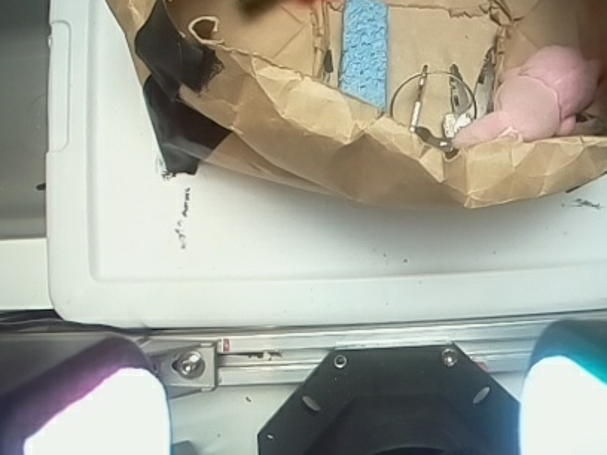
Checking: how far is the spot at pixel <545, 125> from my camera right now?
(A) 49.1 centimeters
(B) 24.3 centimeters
B
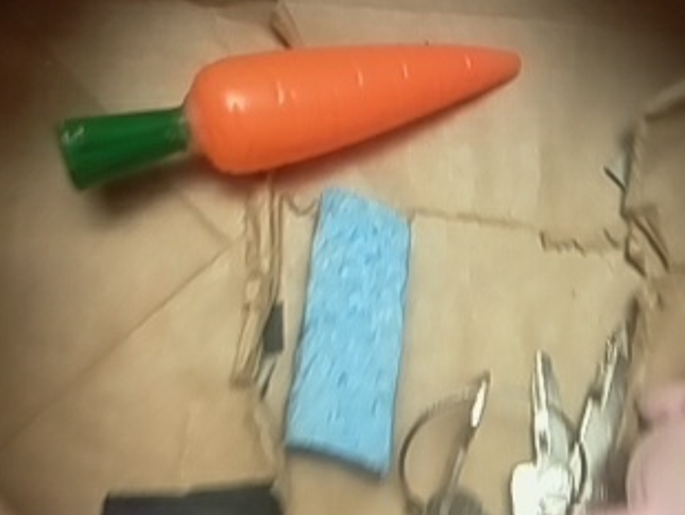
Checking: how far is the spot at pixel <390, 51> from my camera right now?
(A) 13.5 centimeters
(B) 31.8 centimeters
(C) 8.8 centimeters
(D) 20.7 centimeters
D
